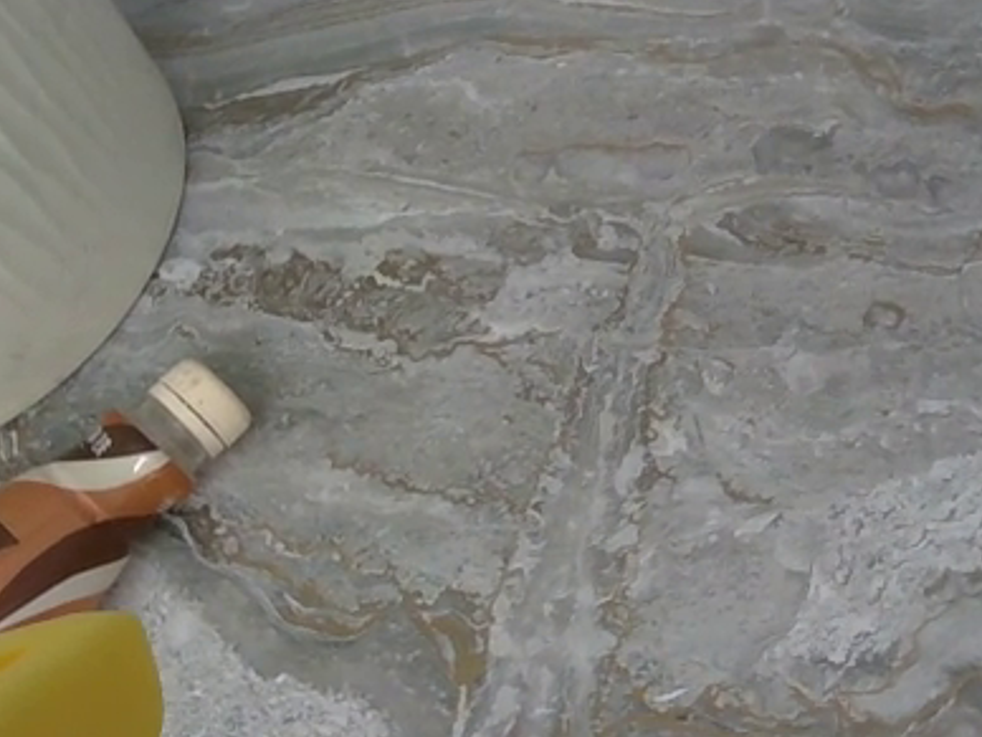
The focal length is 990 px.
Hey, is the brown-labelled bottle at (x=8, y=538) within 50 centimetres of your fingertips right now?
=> yep
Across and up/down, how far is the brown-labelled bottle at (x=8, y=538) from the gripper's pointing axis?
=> left by 18.4 centimetres, then down by 12.1 centimetres
